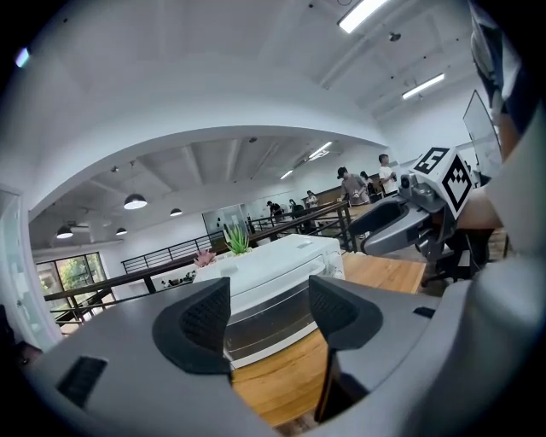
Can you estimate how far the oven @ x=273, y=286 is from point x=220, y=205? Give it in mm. That's roughly 5867 millimeters.
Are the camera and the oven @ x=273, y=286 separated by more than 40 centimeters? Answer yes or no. No.
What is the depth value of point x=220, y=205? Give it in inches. Depth: 220.9 inches.
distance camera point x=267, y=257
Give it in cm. Estimated at 36.5 centimeters.
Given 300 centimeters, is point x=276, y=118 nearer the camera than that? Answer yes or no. Yes.
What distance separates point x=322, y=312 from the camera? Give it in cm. Point x=322, y=312 sits about 6.8 centimeters away.
